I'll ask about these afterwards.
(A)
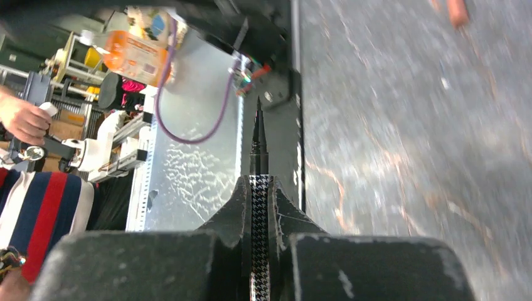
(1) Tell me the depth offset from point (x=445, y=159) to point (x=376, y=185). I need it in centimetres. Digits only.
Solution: 3.9
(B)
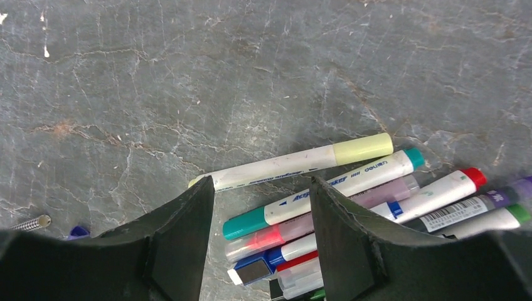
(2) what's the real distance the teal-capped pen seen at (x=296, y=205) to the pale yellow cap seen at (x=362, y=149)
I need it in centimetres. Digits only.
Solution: 5.0
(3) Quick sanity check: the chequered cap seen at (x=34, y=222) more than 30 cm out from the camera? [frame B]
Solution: no
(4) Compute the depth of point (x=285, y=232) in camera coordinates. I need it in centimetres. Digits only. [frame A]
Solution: 7.5
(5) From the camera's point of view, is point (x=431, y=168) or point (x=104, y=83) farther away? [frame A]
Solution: point (x=104, y=83)
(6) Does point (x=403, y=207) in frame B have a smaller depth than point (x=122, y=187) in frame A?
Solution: yes
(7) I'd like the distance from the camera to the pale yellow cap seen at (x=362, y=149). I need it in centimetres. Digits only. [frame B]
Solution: 14.9
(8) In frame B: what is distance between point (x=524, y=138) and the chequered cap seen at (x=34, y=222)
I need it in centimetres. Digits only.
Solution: 33.1
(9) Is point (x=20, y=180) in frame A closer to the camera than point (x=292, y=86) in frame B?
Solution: no
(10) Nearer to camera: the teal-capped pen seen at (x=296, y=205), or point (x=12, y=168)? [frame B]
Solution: teal-capped pen seen at (x=296, y=205)
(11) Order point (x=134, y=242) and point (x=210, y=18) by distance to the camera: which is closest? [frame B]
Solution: point (x=134, y=242)
